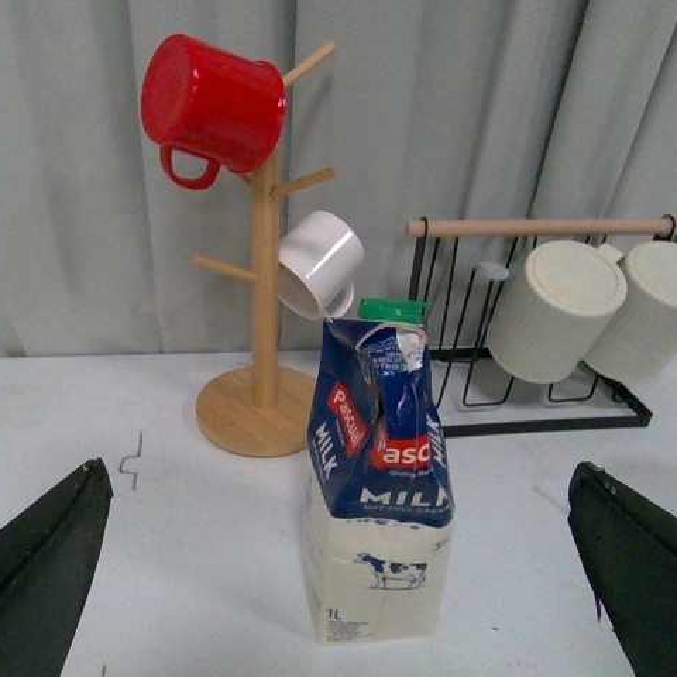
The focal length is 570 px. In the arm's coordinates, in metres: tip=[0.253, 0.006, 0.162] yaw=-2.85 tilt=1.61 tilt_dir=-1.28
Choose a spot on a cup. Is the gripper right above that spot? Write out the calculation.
Cup: pixel (213, 105)
Spot straight below the gripper: below the image
Error right in the image ≈ -0.049 m
Error up in the image ≈ 0.282 m
Image right, in the arm's axes = (cos(yaw), sin(yaw)) = (cos(-2.85), sin(-2.85)) = (-0.958, -0.287)
Image up, in the arm's axes = (-sin(yaw), cos(yaw)) = (0.287, -0.958)
Move = error right × image right + error up × image up = -0.049 × (-0.958, -0.287) + 0.282 × (0.287, -0.958) = (0.128, -0.256) m
Goal = tip + move = (0.253, 0.006) + (0.128, -0.256) = (0.381, -0.250) m
Distance to move = √(0.128² + (-0.256)²) = 0.286 m
Lined up (within 0.02 m)? 0.286 ≥ 0.02, so no
